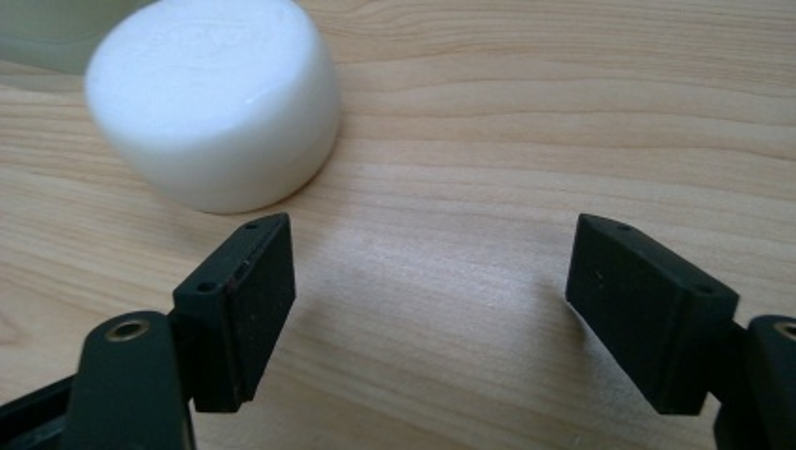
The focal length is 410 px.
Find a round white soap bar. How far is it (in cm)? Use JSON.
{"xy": [214, 96], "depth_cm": 9.8}
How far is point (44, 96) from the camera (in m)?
0.154
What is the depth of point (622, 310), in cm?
7.6
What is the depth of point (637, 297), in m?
0.072
